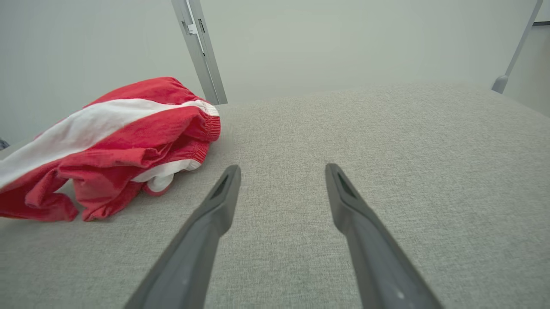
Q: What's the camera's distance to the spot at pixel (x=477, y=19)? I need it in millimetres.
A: That's 581mm.
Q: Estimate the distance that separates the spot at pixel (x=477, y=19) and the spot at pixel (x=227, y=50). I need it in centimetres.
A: Approximately 73cm.
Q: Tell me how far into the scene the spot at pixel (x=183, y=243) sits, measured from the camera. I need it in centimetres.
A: Looks like 7cm.
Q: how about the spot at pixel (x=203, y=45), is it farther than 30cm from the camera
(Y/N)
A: Y
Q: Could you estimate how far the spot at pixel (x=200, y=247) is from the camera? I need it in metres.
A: Around 0.07m.
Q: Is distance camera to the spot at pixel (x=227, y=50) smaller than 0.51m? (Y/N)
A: N
